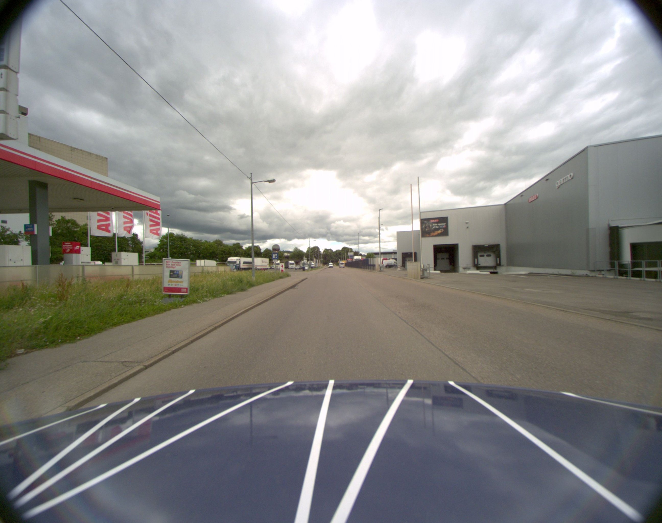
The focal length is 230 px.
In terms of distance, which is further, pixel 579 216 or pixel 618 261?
pixel 579 216

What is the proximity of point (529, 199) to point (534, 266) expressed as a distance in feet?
25.2

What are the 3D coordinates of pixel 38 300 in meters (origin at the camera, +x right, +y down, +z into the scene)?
(-8.89, 1.09, 7.03)

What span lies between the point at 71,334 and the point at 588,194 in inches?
1088

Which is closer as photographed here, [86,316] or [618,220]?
[86,316]

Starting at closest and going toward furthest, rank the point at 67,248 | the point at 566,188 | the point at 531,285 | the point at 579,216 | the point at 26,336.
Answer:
the point at 26,336
the point at 67,248
the point at 531,285
the point at 579,216
the point at 566,188

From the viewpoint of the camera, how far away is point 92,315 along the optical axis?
5.84 meters

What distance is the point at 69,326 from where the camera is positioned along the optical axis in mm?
4583

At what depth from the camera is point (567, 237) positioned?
19.5 meters

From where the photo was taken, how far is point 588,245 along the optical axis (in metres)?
16.9

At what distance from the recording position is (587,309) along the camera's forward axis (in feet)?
22.8

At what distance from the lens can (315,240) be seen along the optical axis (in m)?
58.7

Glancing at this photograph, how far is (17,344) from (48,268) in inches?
333

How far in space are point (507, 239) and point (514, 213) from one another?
456 centimetres

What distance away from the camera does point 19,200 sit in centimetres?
1185

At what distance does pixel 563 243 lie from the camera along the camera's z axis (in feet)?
66.0

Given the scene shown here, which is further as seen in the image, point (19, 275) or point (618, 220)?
point (618, 220)

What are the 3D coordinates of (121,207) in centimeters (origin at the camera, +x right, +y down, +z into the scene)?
(-1274, -340, 1405)

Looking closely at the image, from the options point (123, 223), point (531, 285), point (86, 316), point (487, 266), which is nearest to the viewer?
point (86, 316)

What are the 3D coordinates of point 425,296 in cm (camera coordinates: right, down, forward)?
(422, 149, 1058)

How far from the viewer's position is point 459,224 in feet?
117

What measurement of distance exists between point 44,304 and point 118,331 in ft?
10.2

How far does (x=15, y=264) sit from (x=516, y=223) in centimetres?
4179
